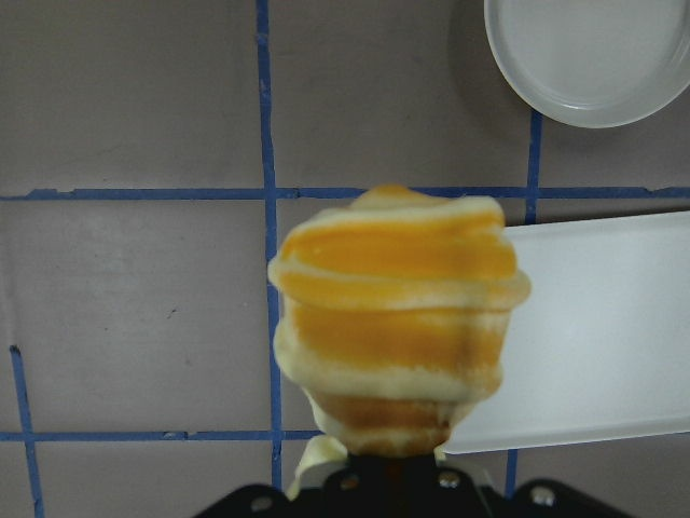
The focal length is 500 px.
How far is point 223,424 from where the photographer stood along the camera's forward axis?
19.38 inches

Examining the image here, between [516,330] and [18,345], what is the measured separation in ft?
1.55

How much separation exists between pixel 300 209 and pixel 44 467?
36.5 cm

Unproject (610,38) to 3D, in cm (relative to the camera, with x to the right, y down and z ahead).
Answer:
(22.5, -18.8, 42.6)

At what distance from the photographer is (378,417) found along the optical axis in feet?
0.37

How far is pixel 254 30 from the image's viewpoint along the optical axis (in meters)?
0.42

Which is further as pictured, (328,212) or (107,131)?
(107,131)

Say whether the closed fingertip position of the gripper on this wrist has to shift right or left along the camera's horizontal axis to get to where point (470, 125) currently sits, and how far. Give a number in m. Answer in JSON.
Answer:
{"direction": "right", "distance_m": 0.097}

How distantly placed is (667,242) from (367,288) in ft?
1.50

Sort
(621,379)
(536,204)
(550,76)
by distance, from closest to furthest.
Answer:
(550,76) → (536,204) → (621,379)

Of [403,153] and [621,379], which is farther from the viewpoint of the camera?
[621,379]

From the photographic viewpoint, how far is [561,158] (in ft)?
1.48

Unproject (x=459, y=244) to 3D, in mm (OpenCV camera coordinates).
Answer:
(25, -3, 113)

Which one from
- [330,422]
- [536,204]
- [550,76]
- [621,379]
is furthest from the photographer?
[621,379]

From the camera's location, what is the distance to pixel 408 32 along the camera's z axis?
427 mm

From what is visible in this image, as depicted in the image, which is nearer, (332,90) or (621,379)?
(332,90)

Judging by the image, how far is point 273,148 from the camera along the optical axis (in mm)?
443

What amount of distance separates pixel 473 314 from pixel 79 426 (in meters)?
0.50

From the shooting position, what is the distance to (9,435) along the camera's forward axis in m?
0.49

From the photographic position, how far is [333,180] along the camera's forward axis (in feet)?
1.47

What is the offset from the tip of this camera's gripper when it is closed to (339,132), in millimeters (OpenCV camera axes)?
(-19, -169, 281)

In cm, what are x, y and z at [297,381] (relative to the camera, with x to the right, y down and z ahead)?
(-1.2, 2.9, 11.8)

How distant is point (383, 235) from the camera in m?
0.11

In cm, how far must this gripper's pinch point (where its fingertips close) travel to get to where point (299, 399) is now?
34.3

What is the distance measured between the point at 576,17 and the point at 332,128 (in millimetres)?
226

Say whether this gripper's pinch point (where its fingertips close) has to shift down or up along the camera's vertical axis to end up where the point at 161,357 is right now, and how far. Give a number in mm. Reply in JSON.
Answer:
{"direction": "down", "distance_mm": 36}
